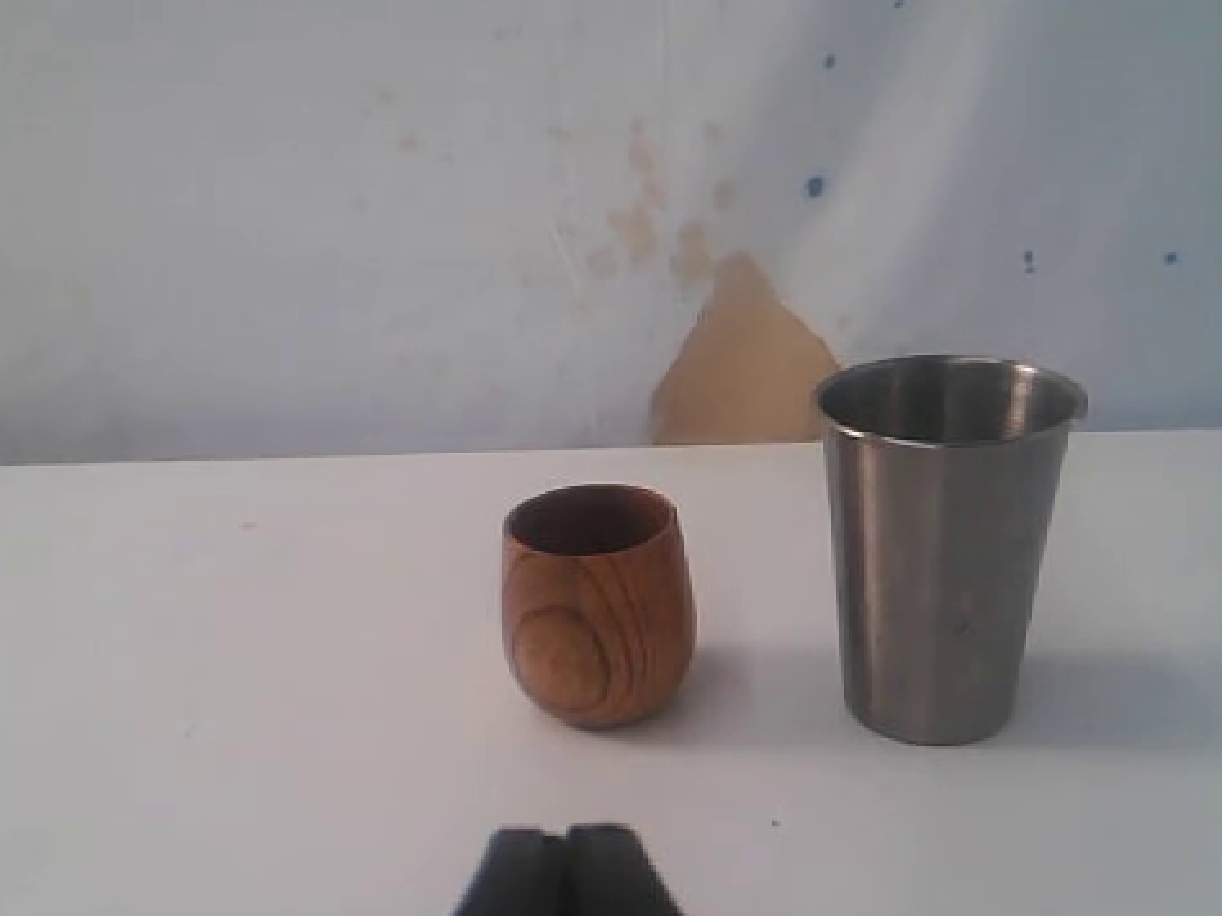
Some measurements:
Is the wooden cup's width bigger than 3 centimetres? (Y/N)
Y.
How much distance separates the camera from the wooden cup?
44.3 centimetres.
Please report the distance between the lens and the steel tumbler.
40.8 centimetres.
